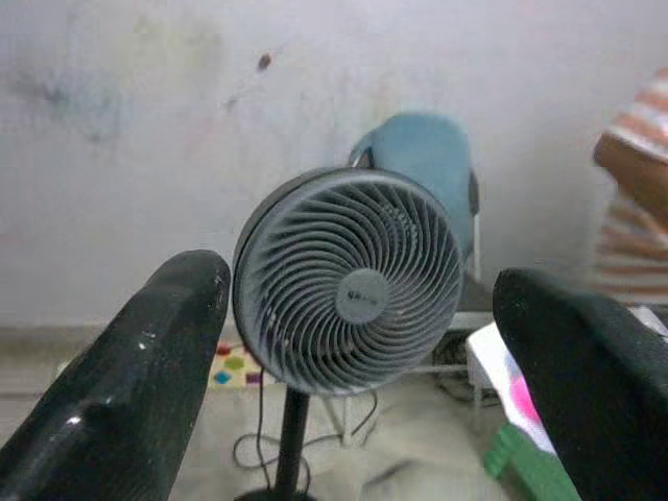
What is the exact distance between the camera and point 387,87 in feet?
3.724

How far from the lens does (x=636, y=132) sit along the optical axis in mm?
617

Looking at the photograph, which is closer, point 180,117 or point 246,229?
point 246,229

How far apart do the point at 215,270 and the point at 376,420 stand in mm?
1129

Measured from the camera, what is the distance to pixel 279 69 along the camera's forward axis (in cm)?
104.5

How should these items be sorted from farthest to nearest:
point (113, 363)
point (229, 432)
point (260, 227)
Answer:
point (229, 432) → point (260, 227) → point (113, 363)

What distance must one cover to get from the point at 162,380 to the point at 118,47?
42.72 inches

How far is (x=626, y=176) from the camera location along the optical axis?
643mm

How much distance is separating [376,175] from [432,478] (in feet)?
2.767

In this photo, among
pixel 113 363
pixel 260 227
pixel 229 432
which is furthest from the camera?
pixel 229 432

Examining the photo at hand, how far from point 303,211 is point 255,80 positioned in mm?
739

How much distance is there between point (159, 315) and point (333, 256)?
1.243 feet

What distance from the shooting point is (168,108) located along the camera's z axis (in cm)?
100.8

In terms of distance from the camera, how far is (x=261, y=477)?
0.913m

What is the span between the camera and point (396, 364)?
50.9 centimetres

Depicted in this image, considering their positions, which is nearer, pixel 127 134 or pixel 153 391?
pixel 153 391

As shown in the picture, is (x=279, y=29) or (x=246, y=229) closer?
(x=246, y=229)

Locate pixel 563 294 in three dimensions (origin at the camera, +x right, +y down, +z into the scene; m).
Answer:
(0.042, 0.009, 0.079)

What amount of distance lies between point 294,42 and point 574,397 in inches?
43.36

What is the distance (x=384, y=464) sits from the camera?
100.0 centimetres

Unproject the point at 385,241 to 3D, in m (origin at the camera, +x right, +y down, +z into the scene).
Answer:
(0.054, -0.007, 0.463)

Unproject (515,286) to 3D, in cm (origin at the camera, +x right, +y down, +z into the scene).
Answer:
(4.0, 0.9, 9.4)

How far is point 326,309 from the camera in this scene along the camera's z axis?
0.462m
